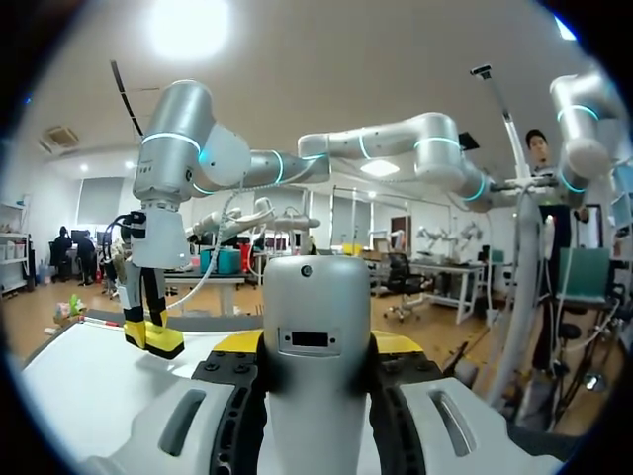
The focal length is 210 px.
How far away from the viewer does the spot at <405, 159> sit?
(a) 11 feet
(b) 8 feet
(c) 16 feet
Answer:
a
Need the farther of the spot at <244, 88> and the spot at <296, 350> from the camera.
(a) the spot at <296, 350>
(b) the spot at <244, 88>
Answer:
b
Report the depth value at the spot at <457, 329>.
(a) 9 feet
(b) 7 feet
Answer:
b
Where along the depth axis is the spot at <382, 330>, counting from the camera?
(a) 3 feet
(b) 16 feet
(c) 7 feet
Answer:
c
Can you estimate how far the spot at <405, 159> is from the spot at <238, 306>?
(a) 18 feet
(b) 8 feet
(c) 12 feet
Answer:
c
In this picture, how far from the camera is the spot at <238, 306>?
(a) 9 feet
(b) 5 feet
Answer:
a
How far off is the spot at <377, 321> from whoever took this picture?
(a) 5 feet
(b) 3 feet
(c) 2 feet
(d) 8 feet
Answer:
d
